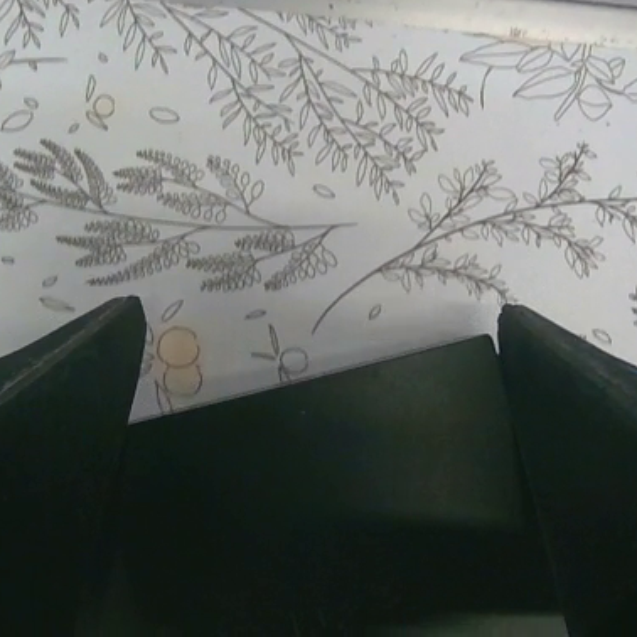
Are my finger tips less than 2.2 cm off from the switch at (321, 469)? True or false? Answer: false
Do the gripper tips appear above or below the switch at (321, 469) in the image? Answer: above
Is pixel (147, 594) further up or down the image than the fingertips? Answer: down
